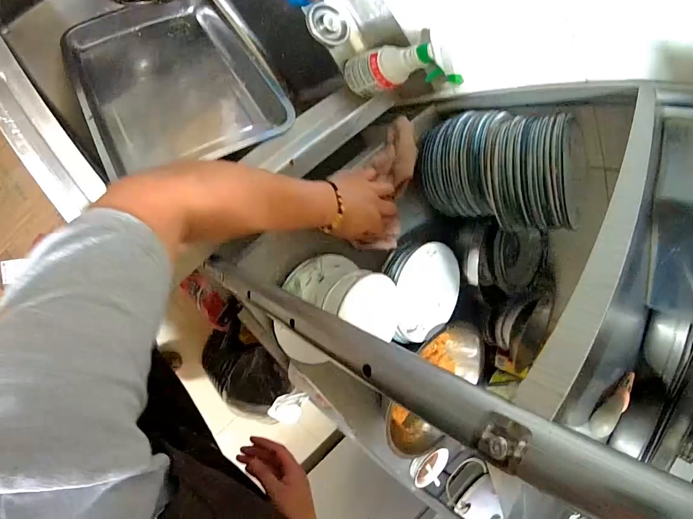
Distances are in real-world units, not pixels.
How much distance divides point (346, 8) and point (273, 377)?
940 millimetres

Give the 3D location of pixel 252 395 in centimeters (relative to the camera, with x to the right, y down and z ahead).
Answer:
(-27.1, 40.2, 101.8)

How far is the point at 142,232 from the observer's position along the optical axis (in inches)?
8.05

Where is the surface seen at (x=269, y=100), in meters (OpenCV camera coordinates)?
(-0.116, -0.256, 0.547)

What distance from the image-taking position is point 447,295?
0.608 meters

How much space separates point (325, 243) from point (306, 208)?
0.179m

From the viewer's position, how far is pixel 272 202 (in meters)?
0.332

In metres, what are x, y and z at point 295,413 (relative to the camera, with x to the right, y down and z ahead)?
(-0.138, 0.445, 0.997)

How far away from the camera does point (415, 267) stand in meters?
0.569

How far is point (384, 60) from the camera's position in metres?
0.490

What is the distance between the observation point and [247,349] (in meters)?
1.065

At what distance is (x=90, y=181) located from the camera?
372mm

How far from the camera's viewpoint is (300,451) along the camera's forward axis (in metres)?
1.710

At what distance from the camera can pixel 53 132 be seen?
33.1cm
